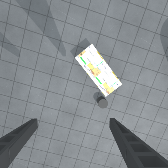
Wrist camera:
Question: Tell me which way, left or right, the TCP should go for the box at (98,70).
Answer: right

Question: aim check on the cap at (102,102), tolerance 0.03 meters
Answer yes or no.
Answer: no

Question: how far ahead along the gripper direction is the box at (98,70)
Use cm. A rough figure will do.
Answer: 12 centimeters

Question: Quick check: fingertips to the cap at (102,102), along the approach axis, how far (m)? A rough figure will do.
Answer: 0.12 meters

